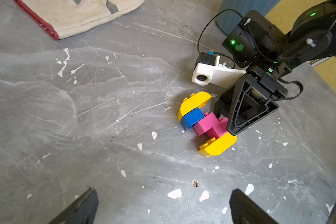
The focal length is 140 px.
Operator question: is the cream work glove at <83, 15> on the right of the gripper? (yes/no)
no
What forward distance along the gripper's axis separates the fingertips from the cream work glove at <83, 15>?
27.2cm
